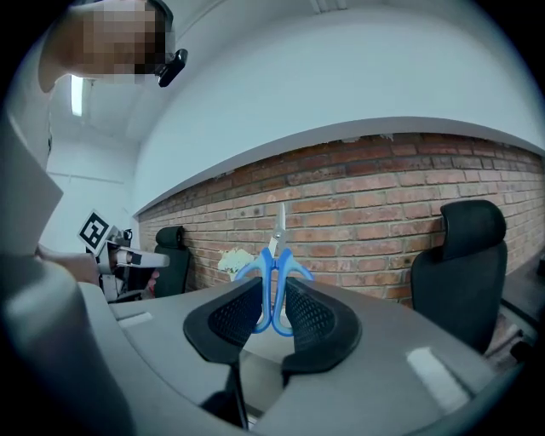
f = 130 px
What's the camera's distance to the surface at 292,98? Estimated at 380 mm.
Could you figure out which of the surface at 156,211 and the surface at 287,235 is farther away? The surface at 156,211 is the more distant one.
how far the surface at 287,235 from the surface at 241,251 They're about 199 mm apart.
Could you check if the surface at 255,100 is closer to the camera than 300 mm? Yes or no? No
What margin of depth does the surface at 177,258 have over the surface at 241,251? Around 266 mm, I think.
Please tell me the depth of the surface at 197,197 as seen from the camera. Roughly 812 mm.
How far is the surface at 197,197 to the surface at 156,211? Around 1035 mm.
